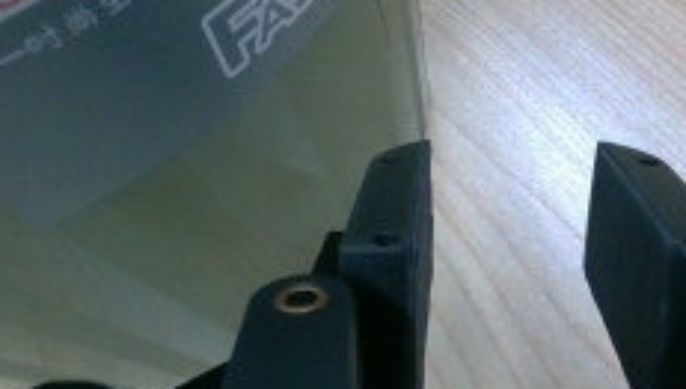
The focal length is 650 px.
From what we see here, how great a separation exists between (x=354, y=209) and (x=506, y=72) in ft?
0.377

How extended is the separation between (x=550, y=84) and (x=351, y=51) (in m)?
0.084

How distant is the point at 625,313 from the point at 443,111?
10.6 cm

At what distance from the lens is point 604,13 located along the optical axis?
0.600 feet

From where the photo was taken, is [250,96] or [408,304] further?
[250,96]

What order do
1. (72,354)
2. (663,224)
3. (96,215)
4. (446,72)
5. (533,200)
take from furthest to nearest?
(446,72)
(533,200)
(72,354)
(96,215)
(663,224)

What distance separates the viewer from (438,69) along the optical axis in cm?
19.0

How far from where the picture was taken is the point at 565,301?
14.7 centimetres

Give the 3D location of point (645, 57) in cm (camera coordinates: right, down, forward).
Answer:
(8.6, -3.9, 17.1)

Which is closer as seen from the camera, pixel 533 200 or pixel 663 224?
pixel 663 224

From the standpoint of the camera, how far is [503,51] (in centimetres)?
18.6

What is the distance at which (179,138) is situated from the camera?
0.310ft

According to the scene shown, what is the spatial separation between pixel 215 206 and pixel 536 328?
0.260ft

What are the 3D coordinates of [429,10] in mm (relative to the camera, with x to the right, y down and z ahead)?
(28, -59, 202)

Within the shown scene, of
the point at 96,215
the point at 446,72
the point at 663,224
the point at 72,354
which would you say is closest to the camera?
the point at 663,224

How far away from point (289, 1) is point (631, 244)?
59 mm

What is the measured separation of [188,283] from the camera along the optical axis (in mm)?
125

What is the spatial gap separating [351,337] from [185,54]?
43mm

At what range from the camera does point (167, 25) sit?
80 mm

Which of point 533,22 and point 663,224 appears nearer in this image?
point 663,224

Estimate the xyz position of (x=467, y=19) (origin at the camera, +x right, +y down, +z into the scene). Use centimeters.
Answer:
(3.9, -5.5, 19.6)

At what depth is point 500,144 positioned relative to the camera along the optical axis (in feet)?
0.562

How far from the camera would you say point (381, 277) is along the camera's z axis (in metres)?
0.075
